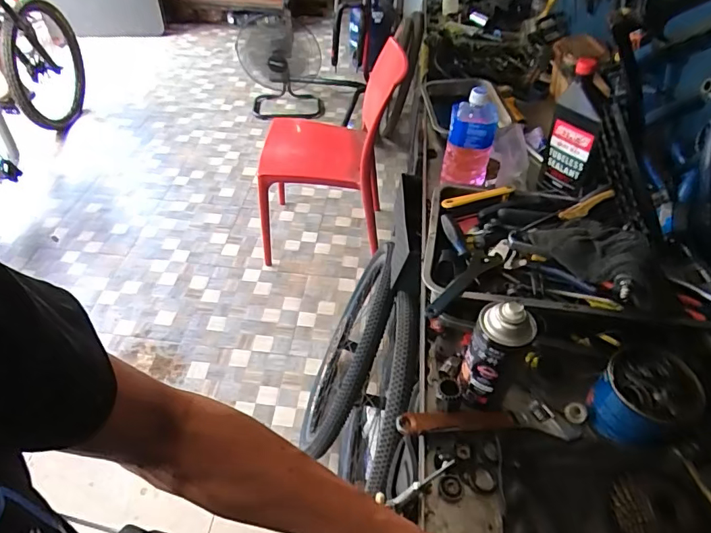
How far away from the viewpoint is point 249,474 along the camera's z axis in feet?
1.291

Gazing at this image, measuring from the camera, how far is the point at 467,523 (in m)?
0.549

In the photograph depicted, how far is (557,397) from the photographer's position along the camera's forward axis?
662mm

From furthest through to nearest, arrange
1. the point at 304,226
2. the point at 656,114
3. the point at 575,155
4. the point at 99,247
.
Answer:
the point at 304,226
the point at 99,247
the point at 575,155
the point at 656,114

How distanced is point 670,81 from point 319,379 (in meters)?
1.249

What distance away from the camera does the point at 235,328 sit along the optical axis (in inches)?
70.91

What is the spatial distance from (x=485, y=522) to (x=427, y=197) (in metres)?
0.589

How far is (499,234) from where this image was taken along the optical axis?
752 mm

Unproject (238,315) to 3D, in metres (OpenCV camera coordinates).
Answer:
(-0.456, 0.190, 1.839)

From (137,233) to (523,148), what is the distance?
5.786 feet

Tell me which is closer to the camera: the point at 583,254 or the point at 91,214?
the point at 583,254

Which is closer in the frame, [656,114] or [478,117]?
[656,114]

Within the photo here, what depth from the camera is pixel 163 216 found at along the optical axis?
2214mm

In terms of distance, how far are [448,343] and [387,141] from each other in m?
2.190

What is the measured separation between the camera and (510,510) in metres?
0.553

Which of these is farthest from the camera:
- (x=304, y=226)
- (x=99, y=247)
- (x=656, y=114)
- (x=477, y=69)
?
(x=304, y=226)

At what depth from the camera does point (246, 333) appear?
179.2 centimetres

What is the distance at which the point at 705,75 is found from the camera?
731 mm

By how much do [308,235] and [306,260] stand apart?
153 millimetres

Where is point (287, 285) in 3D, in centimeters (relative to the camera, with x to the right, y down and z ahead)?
(-28.3, 7.6, 195.6)

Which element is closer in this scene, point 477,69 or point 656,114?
point 656,114

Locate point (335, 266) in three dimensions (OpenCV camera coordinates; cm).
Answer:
(-8.7, 0.1, 205.0)

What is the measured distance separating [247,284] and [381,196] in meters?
0.933
